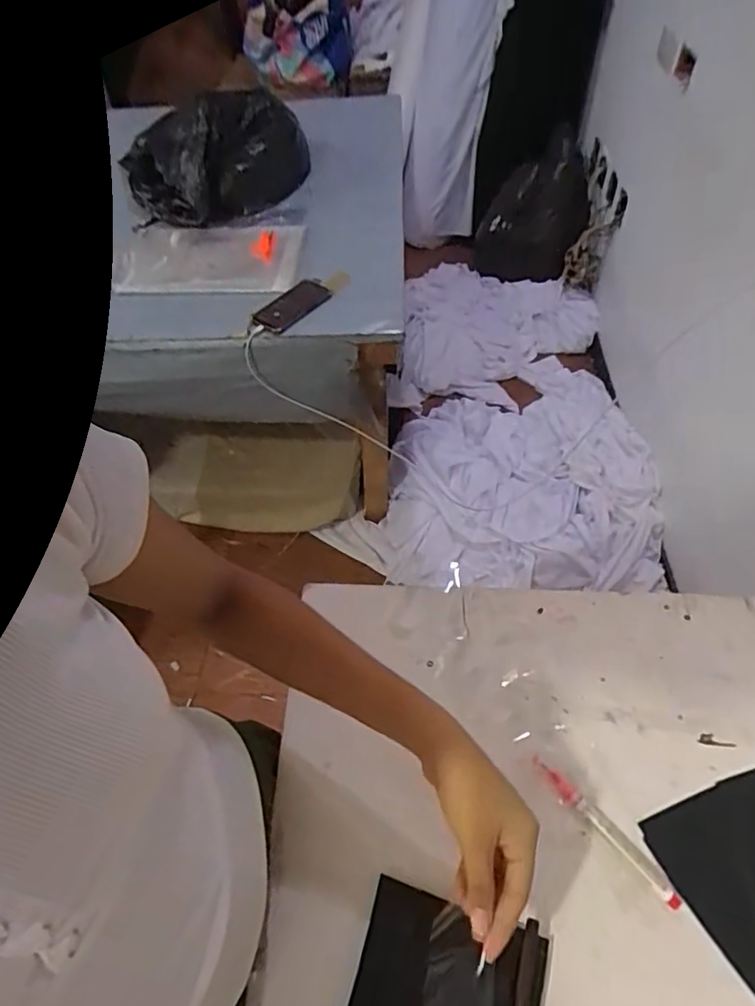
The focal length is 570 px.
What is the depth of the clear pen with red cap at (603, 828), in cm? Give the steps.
Edges: (533, 760), (682, 905)
Physical size ≈ 17.2 cm
Apparent size = √((682 − 533)² + (905 − 760)²) = 208 px
Depth = focal length × physical size ÷ apparent size = 570 × 17.2 ÷ 208 = 47.1 cm
